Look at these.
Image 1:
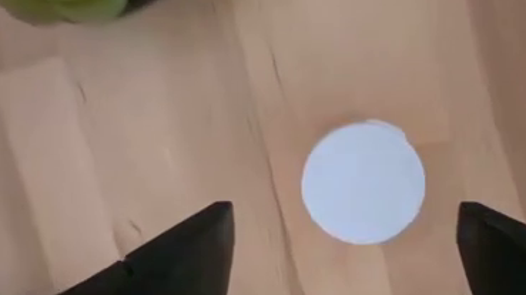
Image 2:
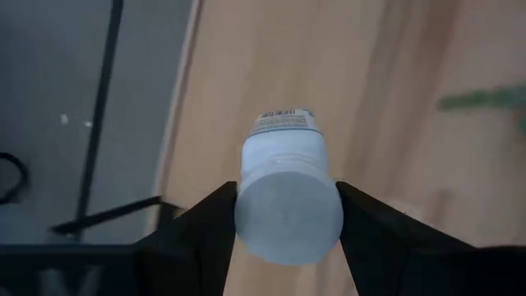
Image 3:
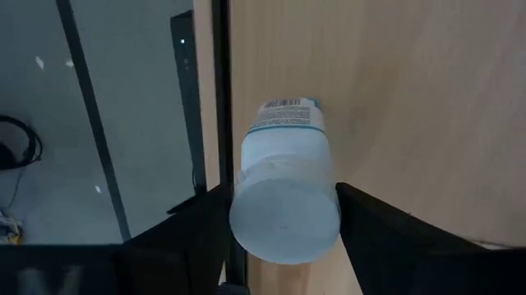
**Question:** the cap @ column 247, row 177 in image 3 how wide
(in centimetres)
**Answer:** Best guess: 3.6 cm.

